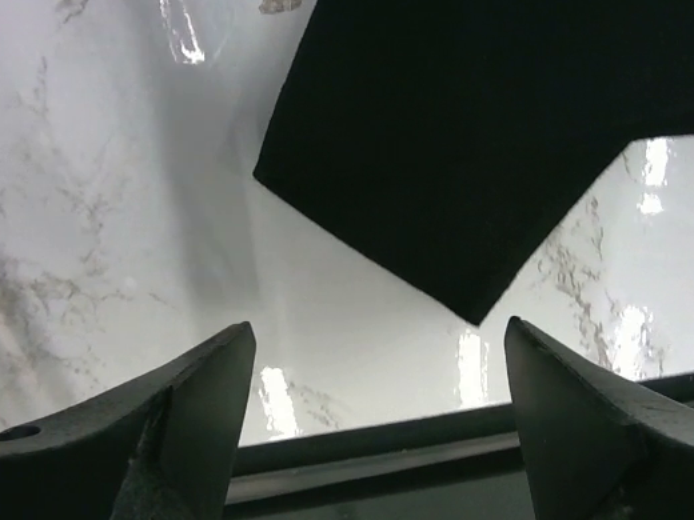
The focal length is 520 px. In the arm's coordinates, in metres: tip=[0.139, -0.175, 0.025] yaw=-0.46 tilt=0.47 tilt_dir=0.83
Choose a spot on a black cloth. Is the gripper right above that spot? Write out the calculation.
Black cloth: pixel (465, 88)
Where the gripper would land: (369, 307)
Error right in the picture ≈ 0.022 m
Error up in the picture ≈ 0.067 m
Picture right, in the arm's axes = (cos(yaw), sin(yaw)) = (cos(-0.46), sin(-0.46)) = (0.896, -0.444)
Picture up, in the arm's axes = (-sin(yaw), cos(yaw)) = (0.444, 0.896)
Move = error right × picture right + error up × picture up = 0.022 × (0.896, -0.444) + 0.067 × (0.444, 0.896) = (0.049, 0.050) m
Goal = tip + move = (0.139, -0.175) + (0.049, 0.050) = (0.188, -0.125) m
Distance to move = √(0.049² + 0.050²) = 0.070 m
Lined up (within 0.02 m)? 0.070 ≥ 0.02, so no
